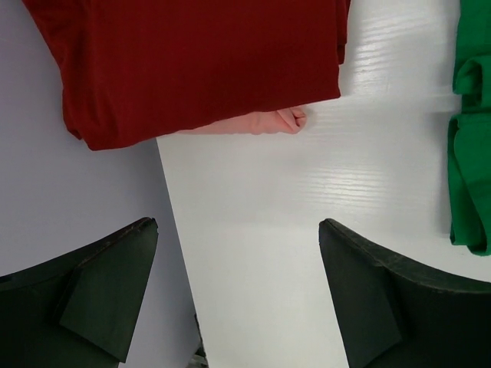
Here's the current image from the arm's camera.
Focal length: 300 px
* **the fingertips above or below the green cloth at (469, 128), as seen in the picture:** below
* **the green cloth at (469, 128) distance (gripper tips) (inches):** 6.1
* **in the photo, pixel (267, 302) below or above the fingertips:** below
